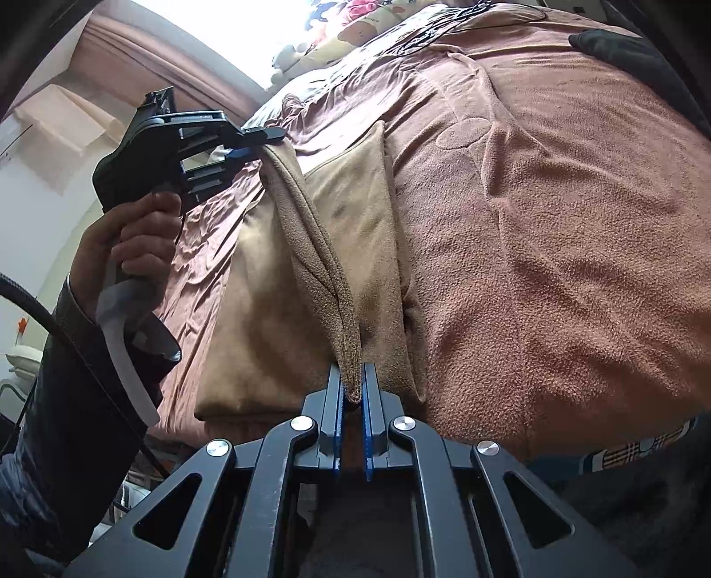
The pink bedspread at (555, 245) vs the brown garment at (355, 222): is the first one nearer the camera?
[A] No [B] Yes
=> [B] Yes
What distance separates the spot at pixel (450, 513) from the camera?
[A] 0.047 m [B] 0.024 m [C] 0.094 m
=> [A] 0.047 m
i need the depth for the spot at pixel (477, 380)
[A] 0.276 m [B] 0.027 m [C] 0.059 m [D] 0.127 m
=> [D] 0.127 m
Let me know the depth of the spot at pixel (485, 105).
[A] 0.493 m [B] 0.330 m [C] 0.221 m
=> [C] 0.221 m
